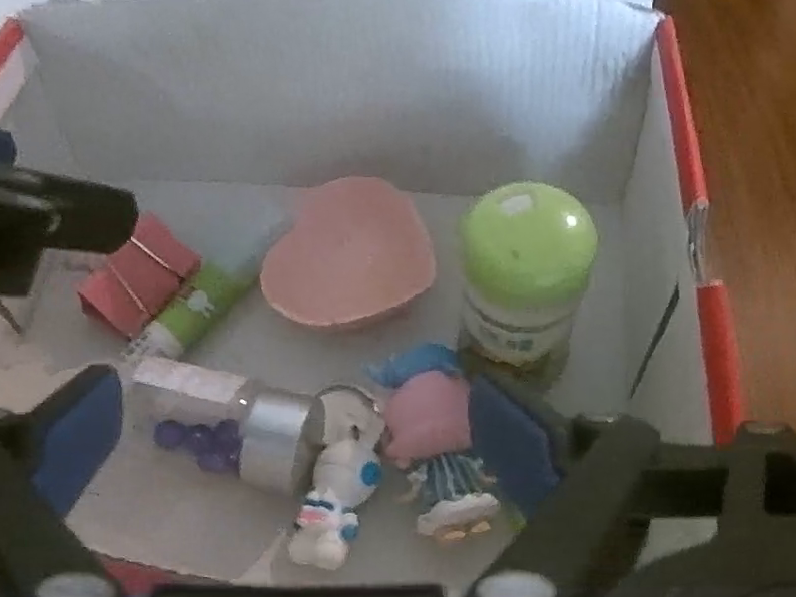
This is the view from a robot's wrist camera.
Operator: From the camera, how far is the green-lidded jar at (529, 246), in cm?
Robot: That's 22.2cm.
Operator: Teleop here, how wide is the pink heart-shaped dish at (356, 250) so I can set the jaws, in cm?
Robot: I'd put it at 7.2cm.
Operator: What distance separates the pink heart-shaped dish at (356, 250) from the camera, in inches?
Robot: 12.1in, roughly.
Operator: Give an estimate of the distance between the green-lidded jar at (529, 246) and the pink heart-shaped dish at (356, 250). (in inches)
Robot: Estimated: 3.8in.
